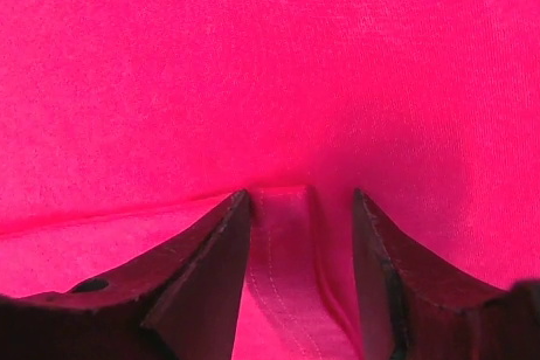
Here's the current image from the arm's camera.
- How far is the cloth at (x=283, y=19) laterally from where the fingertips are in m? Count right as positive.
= -0.004
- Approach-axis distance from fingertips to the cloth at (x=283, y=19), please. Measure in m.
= 0.027
